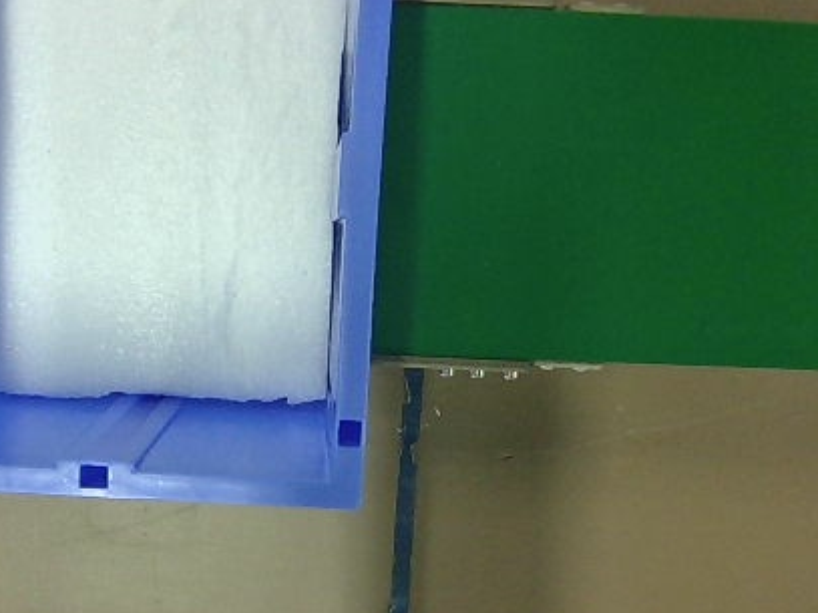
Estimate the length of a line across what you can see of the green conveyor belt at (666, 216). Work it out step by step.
Physical span ≈ 14.6 cm
Edge pixels: (661, 362), (673, 19)
Apparent span = √((673 - 661)² + (362 - 19)²) = 343 px
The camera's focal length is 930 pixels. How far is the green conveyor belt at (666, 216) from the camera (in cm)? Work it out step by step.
Depth = focal length · physical span / apparent span = 930 · 14.6 / 343 = 39.6 cm
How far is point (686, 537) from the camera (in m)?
0.495
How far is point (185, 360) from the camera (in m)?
0.450
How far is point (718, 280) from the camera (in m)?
0.405
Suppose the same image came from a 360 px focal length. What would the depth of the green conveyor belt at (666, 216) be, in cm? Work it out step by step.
Depth = focal length · physical span / apparent span = 360 · 14.6 / 343 = 15.3 cm
